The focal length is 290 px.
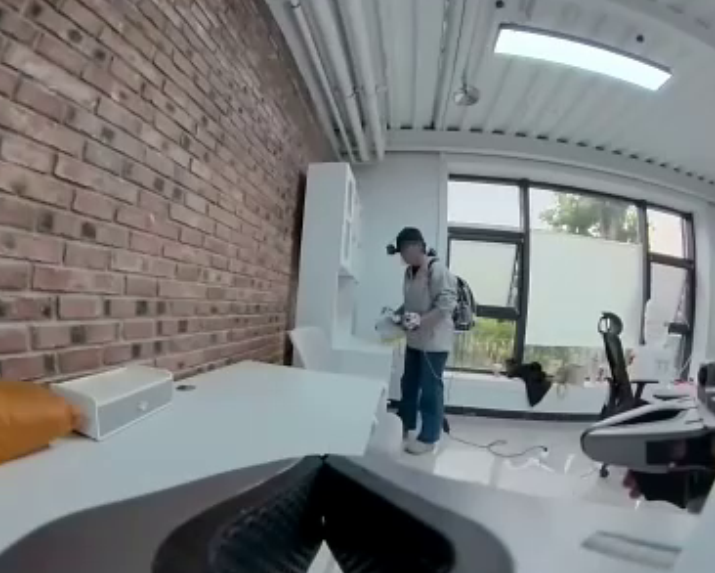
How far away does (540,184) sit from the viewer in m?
3.217

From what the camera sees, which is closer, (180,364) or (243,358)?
(180,364)

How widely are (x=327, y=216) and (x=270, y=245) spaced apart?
456mm

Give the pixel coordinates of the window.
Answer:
(575, 288)

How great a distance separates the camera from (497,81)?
7.014 feet

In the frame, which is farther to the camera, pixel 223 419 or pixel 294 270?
pixel 294 270

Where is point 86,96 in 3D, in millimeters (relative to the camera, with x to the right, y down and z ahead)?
(-567, -435, 428)

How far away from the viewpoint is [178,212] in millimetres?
788

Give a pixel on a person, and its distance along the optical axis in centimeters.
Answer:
(422, 341), 190.6 centimeters

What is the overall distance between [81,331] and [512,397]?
3389 millimetres

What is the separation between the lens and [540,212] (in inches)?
125.60

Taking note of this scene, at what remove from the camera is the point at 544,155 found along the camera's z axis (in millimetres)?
2836

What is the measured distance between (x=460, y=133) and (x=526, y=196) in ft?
3.448

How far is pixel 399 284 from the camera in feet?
9.793

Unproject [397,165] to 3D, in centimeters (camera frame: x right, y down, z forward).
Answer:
(44.4, -130.9, 310.1)

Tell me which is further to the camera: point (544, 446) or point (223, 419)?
point (544, 446)

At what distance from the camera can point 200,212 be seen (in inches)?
35.24

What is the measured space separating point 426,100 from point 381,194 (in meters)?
1.018

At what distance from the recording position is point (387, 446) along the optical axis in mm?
1146
